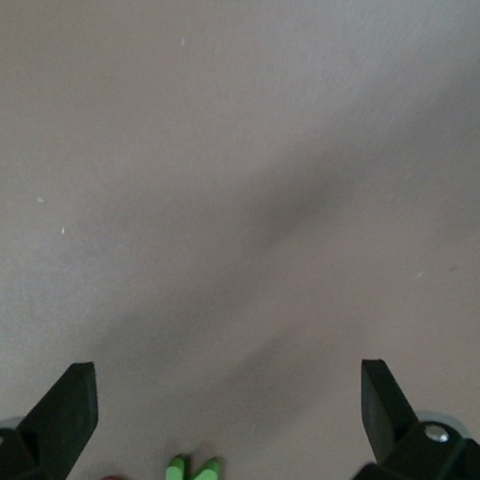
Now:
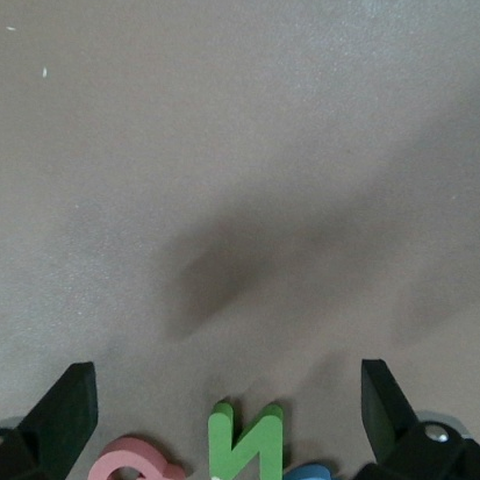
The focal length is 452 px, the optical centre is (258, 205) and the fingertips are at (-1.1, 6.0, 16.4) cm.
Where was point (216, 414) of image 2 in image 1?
[172, 467]
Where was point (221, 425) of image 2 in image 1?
[174, 475]
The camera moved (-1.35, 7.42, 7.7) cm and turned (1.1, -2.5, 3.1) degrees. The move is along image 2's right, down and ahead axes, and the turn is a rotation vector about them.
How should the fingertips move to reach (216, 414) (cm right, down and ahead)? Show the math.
Match in image 1: (172, 467)
Lens distortion: small
With the camera's turn undone = (172, 467) rotated by (-1.1, 2.5, -3.1) degrees = (206, 481)
Disparity in y = 481 - 414 = 67 px
Pixels from centre = 481 - 205 = 276 px
Depth = (focal length * move down - pixels from centre * move ahead) / disparity = (452 * 7.42 - 276 * 7.7) / 67 = (3353.84 - 2125.2) / 67 = 1228.64 / 67 = 18.3 cm
Right of the camera = (x - centre x) * depth / focal length = (216 - 258) * 18.3 / 452 = -1.7 cm
Down from the camera = (y - centre y) * depth / focal length = (414 - 205) * 18.3 / 452 = 8.5 cm
Offset = (right, down, depth) - fingertips = (-1.7, 8.5, 18.3) - (-1.1, 6.0, 16.4) = (-0.6, 2.5, 1.9) cm
Between the fingers? no
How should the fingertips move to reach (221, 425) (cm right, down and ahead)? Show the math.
Match in image 1: (174, 475)
Lens distortion: small
With the camera's turn undone = (174, 475) rotated by (-1.1, 2.5, -3.1) degrees = (208, 489)
Disparity in y = 489 - 425 = 64 px
Pixels from centre = 489 - 205 = 284 px
Depth = (focal length * move down - pixels from centre * move ahead) / disparity = (452 * 7.42 - 284 * 7.7) / 64 = (3353.84 - 2186.8) / 64 = 1167.04 / 64 = 18.2 cm
Right of the camera = (x - centre x) * depth / focal length = (221 - 258) * 18.2 / 452 = -1.5 cm
Down from the camera = (y - centre y) * depth / focal length = (425 - 205) * 18.2 / 452 = 8.9 cm
Offset = (right, down, depth) - fingertips = (-1.5, 8.9, 18.2) - (-1.1, 6.0, 16.4) = (-0.4, 2.9, 1.8) cm
Between the fingers? no
